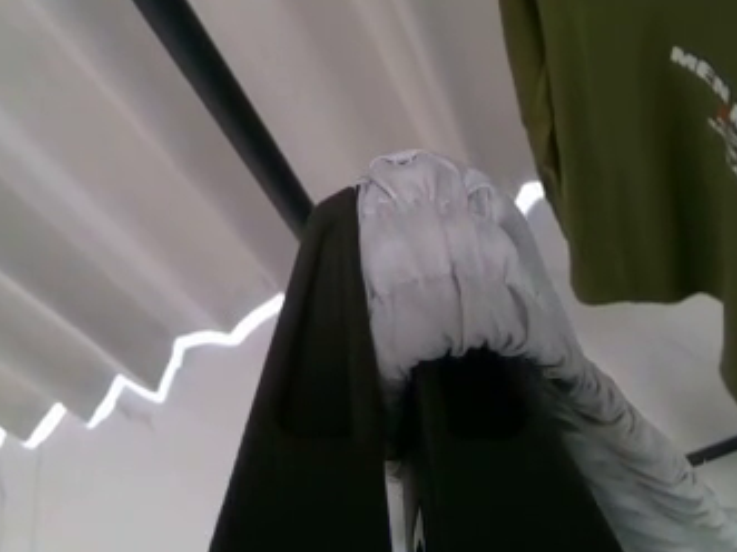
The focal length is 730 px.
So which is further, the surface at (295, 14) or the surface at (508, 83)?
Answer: Comparing the surface at (508, 83) and the surface at (295, 14), the more distant object is the surface at (508, 83).
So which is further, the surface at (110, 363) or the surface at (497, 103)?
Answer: Comparing the surface at (497, 103) and the surface at (110, 363), the more distant object is the surface at (110, 363).
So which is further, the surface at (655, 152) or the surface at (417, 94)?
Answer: Comparing the surface at (417, 94) and the surface at (655, 152), the more distant object is the surface at (417, 94).
